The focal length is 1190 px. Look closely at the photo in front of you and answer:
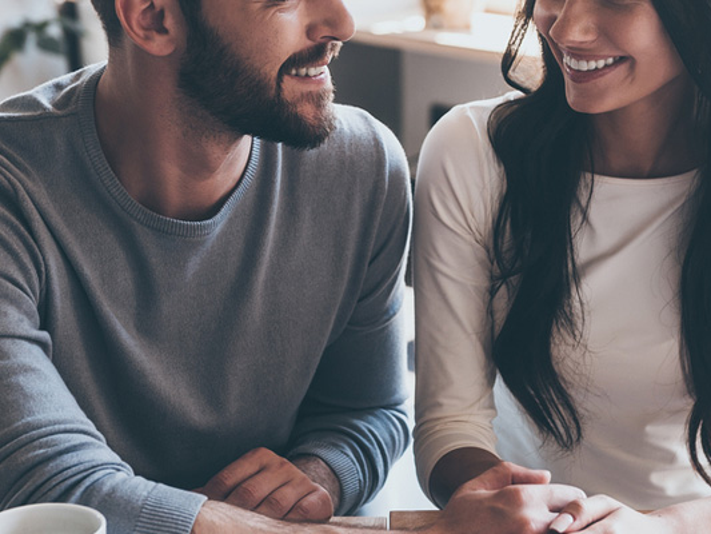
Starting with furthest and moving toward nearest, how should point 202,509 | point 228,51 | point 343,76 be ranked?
point 343,76
point 228,51
point 202,509

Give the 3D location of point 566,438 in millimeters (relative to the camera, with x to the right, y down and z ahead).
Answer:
(250, 203, 1400)

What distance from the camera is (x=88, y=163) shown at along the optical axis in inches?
47.5

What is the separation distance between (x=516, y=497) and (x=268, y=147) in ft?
1.65

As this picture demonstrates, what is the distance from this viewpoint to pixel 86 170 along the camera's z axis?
47.4 inches

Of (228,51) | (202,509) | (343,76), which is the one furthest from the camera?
(343,76)

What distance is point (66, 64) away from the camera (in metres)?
4.22

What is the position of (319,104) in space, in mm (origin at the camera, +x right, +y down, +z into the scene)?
(-38, -172, 1260)

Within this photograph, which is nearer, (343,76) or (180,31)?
(180,31)

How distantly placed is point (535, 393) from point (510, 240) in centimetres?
18

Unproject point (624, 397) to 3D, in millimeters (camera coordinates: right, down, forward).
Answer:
(314, 152, 1375)

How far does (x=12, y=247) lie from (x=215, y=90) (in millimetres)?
266

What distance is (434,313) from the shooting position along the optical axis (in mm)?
1327

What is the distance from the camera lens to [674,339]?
135 cm

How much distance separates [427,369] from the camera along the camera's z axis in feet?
4.37

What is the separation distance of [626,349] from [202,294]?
488mm

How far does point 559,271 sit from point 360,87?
273cm

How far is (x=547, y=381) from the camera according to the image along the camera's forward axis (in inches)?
53.5

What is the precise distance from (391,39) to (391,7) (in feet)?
1.80

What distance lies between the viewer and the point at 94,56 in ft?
13.9

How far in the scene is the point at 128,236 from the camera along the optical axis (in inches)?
47.9

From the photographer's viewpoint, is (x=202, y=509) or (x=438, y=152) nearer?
(x=202, y=509)

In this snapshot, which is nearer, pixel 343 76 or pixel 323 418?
pixel 323 418
